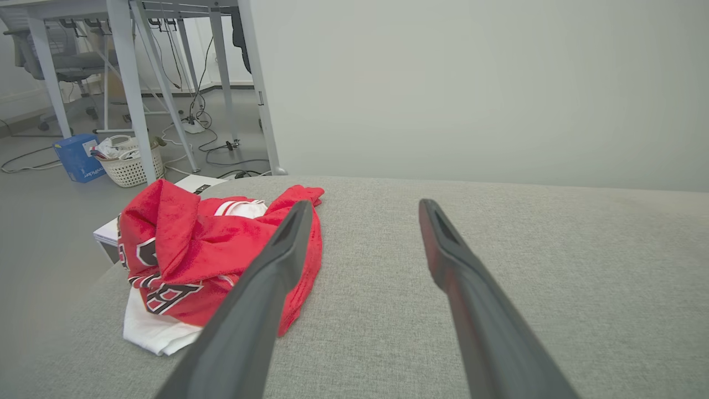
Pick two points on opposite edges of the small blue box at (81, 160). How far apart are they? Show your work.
Real size ~ 21.4 cm
Endpoints: (73, 136), (88, 180)
Apparent size = sqrt((88 - 73)**2 + (180 - 136)**2) = 46 px
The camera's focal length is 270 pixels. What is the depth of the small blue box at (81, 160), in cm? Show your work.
Depth = focal length * real size / apparent size = 270 * 21.4 / 46 = 125.6 cm
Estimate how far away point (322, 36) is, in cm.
57.4
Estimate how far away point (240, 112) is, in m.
2.205
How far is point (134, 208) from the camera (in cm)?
21.7
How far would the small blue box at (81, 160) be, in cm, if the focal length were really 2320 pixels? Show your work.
Depth = focal length * real size / apparent size = 2320 * 21.4 / 46 = 1079.3 cm
